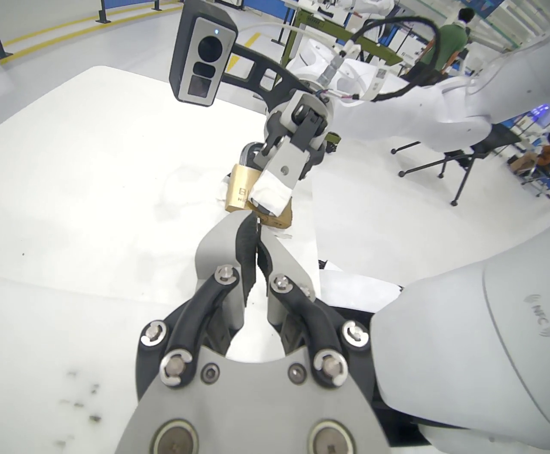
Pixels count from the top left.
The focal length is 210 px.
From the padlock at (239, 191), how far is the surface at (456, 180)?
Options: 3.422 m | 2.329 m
3.422 m

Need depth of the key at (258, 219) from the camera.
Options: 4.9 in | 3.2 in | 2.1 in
4.9 in

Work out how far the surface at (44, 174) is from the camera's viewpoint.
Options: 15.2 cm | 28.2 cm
28.2 cm

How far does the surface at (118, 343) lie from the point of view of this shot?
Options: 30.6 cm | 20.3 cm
20.3 cm

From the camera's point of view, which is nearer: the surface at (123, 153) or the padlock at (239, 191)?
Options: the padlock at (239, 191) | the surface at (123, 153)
the padlock at (239, 191)

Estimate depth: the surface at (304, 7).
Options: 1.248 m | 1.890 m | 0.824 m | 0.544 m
1.248 m

